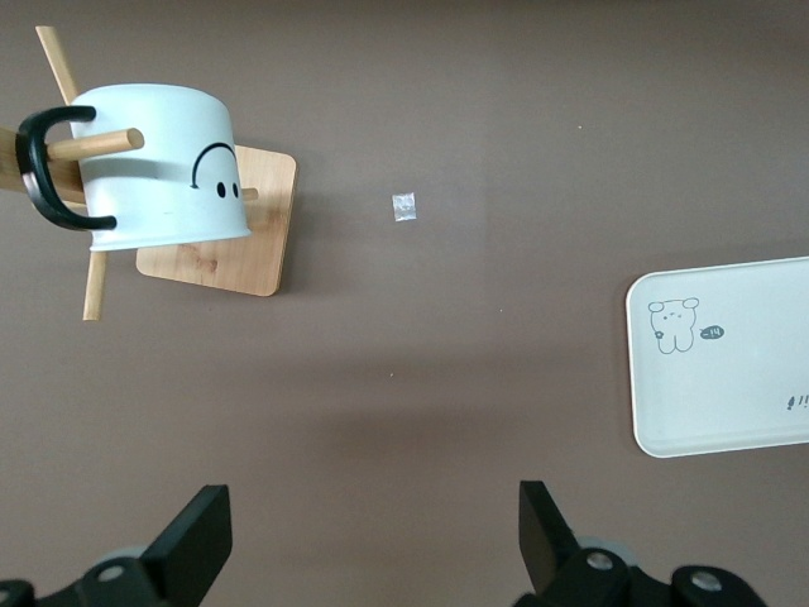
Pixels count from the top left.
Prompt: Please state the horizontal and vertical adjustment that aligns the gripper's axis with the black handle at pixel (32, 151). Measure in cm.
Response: left by 17.1 cm, then up by 13.2 cm

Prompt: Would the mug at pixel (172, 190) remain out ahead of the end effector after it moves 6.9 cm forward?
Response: yes

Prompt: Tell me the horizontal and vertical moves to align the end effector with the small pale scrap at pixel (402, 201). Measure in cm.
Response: right by 0.3 cm, then up by 14.9 cm

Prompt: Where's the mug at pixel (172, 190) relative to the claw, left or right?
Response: left

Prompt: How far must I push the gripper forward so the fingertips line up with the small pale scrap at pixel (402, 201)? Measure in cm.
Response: 40.3 cm

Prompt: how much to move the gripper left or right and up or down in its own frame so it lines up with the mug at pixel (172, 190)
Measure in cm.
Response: left by 12.2 cm, then up by 11.9 cm

